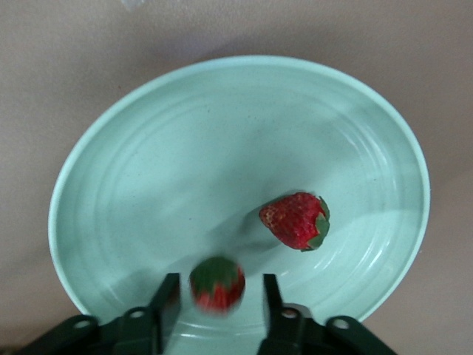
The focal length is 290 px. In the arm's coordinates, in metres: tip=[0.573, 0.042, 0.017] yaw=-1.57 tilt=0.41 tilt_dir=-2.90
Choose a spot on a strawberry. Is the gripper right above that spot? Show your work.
Strawberry: pixel (296, 218)
Where the gripper would land: (220, 289)
Gap right in the image: about 0.041 m
Gap up in the image: about 0.046 m
Image right, in the arm's axes = (cos(yaw), sin(yaw)) = (cos(-1.57), sin(-1.57)) = (0.001, -1.000)
Image up, in the arm's axes = (-sin(yaw), cos(yaw)) = (1.000, 0.001)
Move = gap right * image right + gap up * image up = 0.041 * (0.001, -1.000) + 0.046 * (1.000, 0.001) = (0.046, -0.041) m
Goal = tip + move = (0.573, 0.042) + (0.046, -0.041) = (0.619, 0.001) m
Distance to move = sqrt(0.046^2 + (-0.041)^2) = 0.062 m
Lined up (within 0.02 m)? 0.062 >= 0.02, so no
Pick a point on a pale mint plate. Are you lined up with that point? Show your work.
Pale mint plate: pixel (165, 183)
Where the gripper would land: (220, 289)
Gap right in the image: about -0.026 m
Gap up in the image: about 0.060 m
Image right, in the arm's axes = (cos(yaw), sin(yaw)) = (cos(-1.57), sin(-1.57)) = (0.001, -1.000)
Image up, in the arm's axes = (-sin(yaw), cos(yaw)) = (1.000, 0.001)
Move = gap right * image right + gap up * image up = -0.026 * (0.001, -1.000) + 0.060 * (1.000, 0.001) = (0.060, 0.026) m
Goal = tip + move = (0.573, 0.042) + (0.060, 0.026) = (0.633, 0.068) m
Distance to move = sqrt(0.060^2 + 0.026^2) = 0.065 m
Lined up (within 0.02 m)? 0.065 >= 0.02, so no
